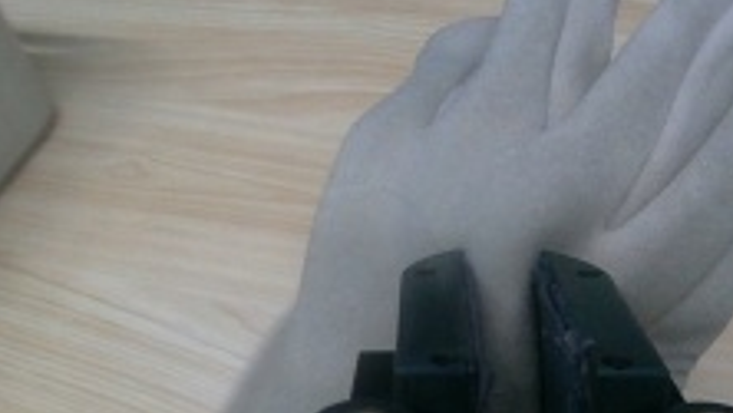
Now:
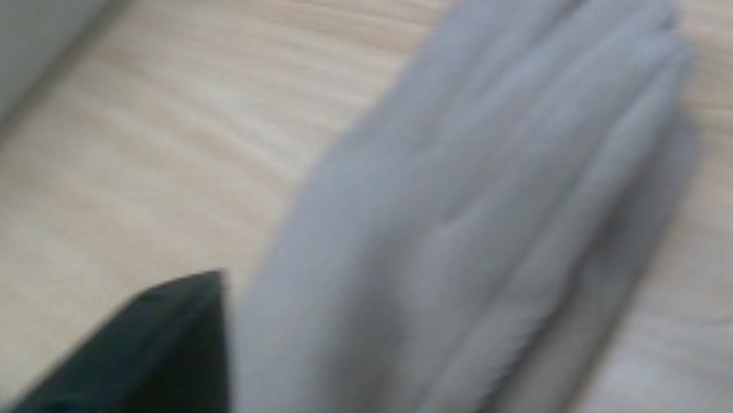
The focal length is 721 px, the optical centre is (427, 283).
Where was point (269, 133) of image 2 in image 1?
[160, 311]
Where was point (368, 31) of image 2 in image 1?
[236, 212]
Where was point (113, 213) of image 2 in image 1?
[14, 404]
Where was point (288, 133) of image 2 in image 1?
[179, 309]
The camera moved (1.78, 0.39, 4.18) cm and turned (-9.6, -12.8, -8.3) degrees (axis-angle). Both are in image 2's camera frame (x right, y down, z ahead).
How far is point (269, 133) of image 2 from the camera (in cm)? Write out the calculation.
Same point in image 1: (160, 311)
Lens distortion: small
With the camera's turn undone = (160, 311) rotated by (9.6, 12.8, 8.3) degrees = (337, 165)
Disparity in x = 337 − 269 = 68 px
Pixels from centre = 337 − 427 = -90 px
Depth = (focal length × move right − pixels from centre × move ahead) ÷ disparity = (721 × 1.78 − (-90) × 4.18) ÷ 68 = (1283.38 − (-376.2)) ÷ 68 = 1659.58 ÷ 68 = 24.4 cm
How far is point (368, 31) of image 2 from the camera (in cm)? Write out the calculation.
Same point in image 1: (236, 212)
Lens distortion: small
With the camera's turn undone = (236, 212) rotated by (9.6, 12.8, 8.3) degrees = (419, 75)
Disparity in x = 419 − 368 = 51 px
Pixels from centre = 419 − 427 = -8 px
Depth = (focal length × move right − pixels from centre × move ahead) ÷ disparity = (721 × 1.78 − (-8) × 4.18) ÷ 51 = (1283.38 − (-33.44)) ÷ 51 = 1316.82 ÷ 51 = 25.8 cm
